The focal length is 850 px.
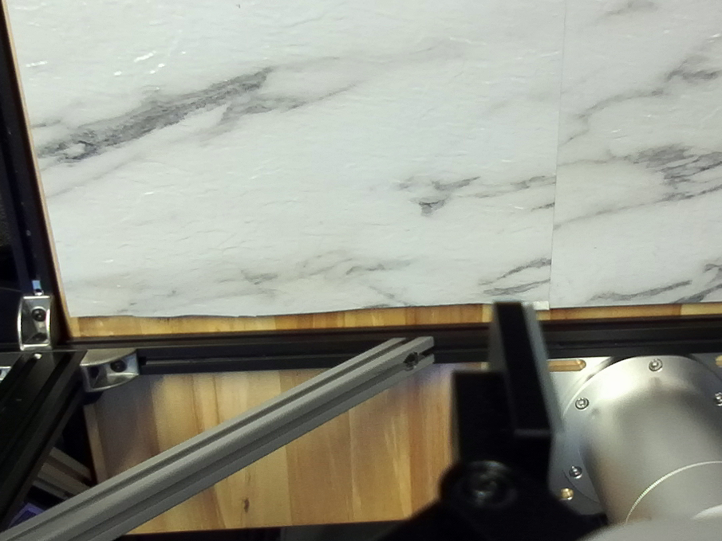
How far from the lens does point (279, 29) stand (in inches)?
18.93

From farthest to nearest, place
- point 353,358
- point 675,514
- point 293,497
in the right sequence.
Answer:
point 293,497, point 353,358, point 675,514

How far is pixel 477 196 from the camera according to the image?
517mm

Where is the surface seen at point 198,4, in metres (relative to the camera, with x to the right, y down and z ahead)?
(-0.088, -0.145, 0.476)

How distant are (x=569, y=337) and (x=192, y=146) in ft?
0.866

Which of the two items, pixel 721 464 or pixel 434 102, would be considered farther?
pixel 434 102

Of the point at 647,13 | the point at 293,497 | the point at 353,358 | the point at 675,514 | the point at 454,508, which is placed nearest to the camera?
the point at 454,508

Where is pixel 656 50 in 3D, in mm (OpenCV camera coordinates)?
(172, -127, 486)

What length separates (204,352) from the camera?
1.783 feet

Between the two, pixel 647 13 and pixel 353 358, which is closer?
pixel 647 13

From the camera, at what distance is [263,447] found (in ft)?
1.460

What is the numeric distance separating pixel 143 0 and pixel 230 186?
0.111 metres

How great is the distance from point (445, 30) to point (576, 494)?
0.327 metres

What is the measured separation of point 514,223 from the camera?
523 mm

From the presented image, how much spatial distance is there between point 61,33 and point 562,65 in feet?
0.917

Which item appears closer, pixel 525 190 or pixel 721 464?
pixel 721 464

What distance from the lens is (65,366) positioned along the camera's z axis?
518 millimetres

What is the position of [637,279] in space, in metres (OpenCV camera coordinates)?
(0.180, 0.006, 0.537)

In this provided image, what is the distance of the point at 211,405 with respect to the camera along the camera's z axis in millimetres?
572

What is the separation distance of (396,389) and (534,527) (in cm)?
48.0

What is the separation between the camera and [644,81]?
49.2 cm

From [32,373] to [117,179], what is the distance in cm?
12.5

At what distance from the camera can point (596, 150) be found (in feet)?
1.663
